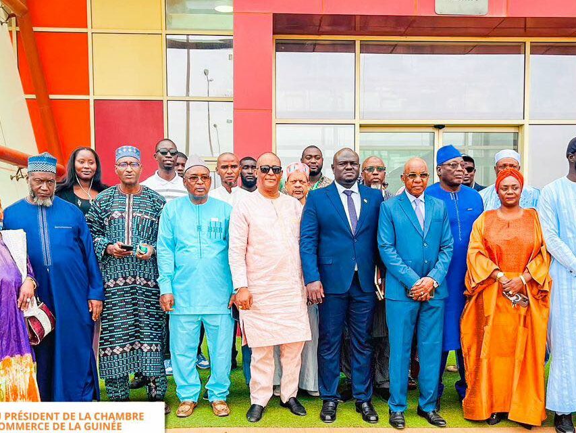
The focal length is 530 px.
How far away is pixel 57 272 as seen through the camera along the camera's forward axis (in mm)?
3780

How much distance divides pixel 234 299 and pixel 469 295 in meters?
1.77

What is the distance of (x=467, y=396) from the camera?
4.02 meters

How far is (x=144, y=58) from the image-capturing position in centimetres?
840

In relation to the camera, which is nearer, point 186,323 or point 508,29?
point 186,323

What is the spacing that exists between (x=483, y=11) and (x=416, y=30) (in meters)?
0.96

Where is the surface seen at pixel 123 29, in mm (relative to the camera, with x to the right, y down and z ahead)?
(-2603, -2946, 8345)

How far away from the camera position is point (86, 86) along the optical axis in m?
8.34

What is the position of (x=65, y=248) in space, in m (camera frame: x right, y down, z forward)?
(-1.61, 0.23, 3.81)

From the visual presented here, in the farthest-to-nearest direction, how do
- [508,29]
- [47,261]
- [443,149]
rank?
[508,29], [443,149], [47,261]

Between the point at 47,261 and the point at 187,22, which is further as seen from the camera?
the point at 187,22

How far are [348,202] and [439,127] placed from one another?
4.92 metres

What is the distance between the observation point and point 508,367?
12.8 ft

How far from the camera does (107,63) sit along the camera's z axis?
27.4ft

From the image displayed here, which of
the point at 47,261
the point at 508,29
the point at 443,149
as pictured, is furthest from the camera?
the point at 508,29

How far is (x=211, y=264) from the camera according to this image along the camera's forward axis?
403 centimetres

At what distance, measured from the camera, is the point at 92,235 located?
4.10 m

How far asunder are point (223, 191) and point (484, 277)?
2705 mm

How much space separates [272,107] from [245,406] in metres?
4.47

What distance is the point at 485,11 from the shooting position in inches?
294

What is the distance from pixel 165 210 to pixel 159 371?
4.10ft

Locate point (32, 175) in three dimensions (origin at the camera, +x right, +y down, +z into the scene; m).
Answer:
(-1.84, -0.29, 3.80)

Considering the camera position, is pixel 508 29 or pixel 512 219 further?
pixel 508 29
